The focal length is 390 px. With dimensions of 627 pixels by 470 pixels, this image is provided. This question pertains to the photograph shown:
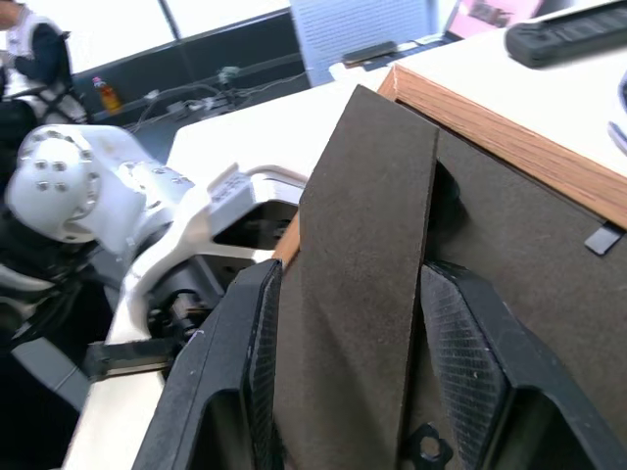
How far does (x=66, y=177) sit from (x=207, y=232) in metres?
0.100

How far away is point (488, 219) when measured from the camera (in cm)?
10.4

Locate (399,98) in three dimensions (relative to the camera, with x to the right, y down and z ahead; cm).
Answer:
(2.9, -4.4, 12.5)

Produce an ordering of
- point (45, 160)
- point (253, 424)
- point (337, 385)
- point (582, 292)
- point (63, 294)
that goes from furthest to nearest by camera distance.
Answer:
1. point (63, 294)
2. point (45, 160)
3. point (337, 385)
4. point (582, 292)
5. point (253, 424)

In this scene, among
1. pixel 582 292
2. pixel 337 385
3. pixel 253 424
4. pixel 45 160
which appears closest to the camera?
pixel 253 424

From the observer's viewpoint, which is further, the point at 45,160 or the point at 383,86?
the point at 45,160

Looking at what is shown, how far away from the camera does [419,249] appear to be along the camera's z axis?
0.093 metres

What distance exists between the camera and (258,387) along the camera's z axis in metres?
0.064

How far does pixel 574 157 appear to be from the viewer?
90mm

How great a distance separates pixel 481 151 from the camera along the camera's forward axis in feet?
0.346

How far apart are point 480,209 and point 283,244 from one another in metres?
0.074

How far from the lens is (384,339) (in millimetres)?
103

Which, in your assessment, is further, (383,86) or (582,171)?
(383,86)

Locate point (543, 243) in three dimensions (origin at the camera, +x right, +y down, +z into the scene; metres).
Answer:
(0.057, 0.002, 0.093)

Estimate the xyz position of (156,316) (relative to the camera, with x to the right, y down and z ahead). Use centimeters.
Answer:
(-7.1, 3.8, 18.0)

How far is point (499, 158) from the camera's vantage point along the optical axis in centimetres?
10.4

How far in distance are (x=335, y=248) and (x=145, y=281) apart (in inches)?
4.07

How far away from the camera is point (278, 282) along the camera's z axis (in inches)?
3.83

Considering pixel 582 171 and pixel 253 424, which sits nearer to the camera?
pixel 253 424

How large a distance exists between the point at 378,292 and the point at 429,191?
0.096 feet

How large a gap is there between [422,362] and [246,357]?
57 mm

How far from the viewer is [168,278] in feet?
0.576
